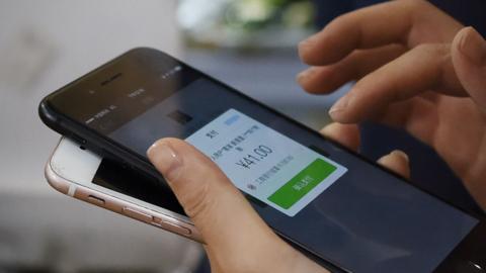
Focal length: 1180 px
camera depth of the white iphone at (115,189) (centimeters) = 50.7
